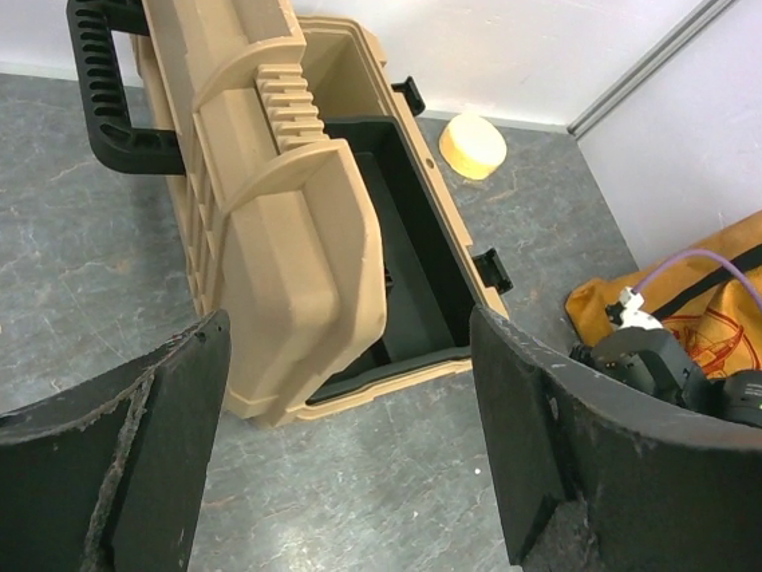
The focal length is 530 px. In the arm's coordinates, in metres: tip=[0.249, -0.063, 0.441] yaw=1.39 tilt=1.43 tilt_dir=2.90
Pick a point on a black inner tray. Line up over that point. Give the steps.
Black inner tray: at (430, 296)
Where the gripper would land: (186, 497)
Error right in the image: about 0.203 m
Error up in the image: about 0.184 m
Image right, in the arm's axes = (cos(yaw), sin(yaw)) = (cos(1.39), sin(1.39)) = (0.180, 0.984)
Image up, in the arm's axes = (-sin(yaw), cos(yaw)) = (-0.984, 0.180)
Move = error right * image right + error up * image up = 0.203 * (0.180, 0.984) + 0.184 * (-0.984, 0.180) = (-0.145, 0.233) m
Target = tip + move = (0.249, -0.063) + (-0.145, 0.233) = (0.104, 0.170) m
Distance to move = sqrt((-0.145)^2 + 0.233^2) = 0.274 m
Lined up to begin with (within 0.02 m)? 0.274 >= 0.02, so no
